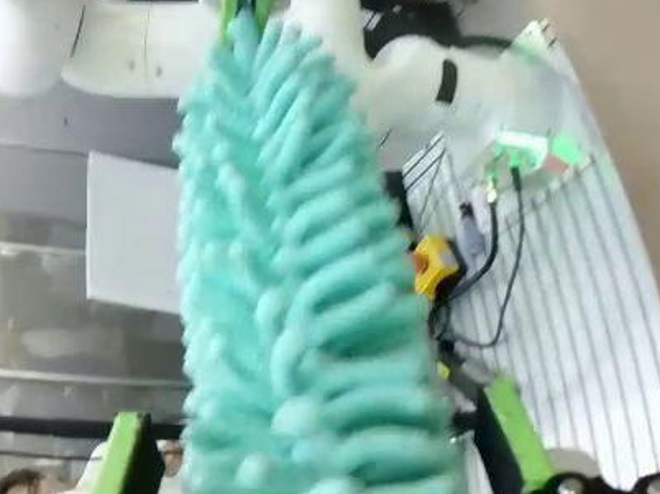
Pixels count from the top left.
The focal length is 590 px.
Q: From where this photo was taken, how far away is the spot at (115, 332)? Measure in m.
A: 2.60
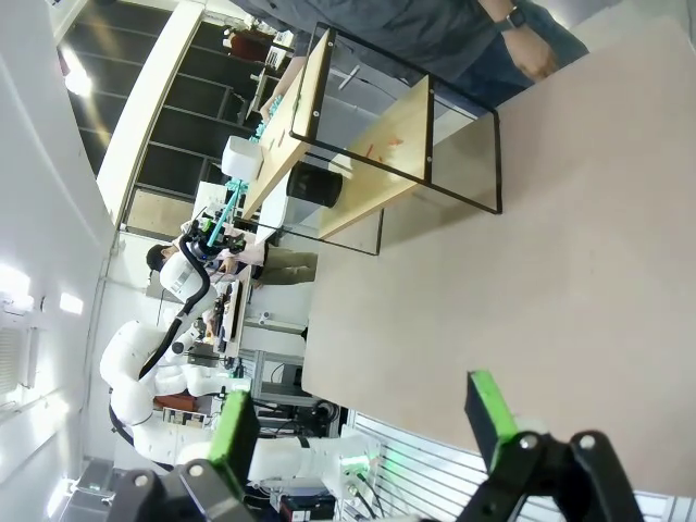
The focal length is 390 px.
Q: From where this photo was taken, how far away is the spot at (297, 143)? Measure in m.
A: 0.48
